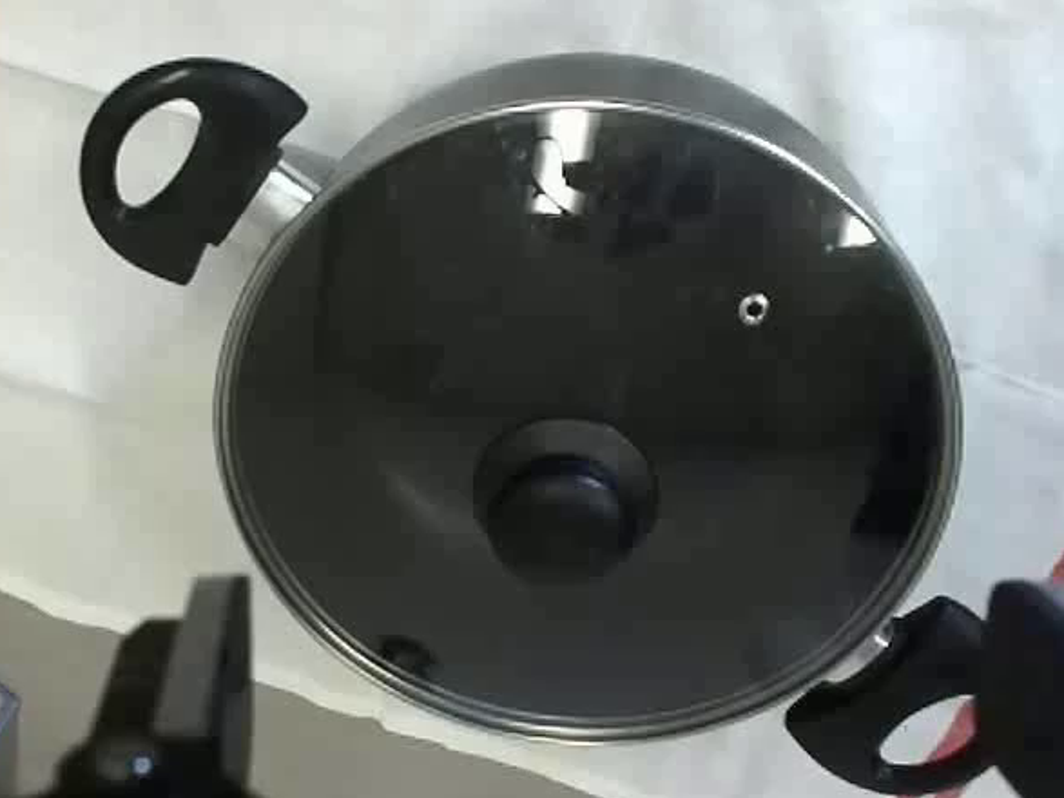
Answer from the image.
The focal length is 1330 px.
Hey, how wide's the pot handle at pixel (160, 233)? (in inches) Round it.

The width across the pot handle at pixel (160, 233) works out to 2 in.

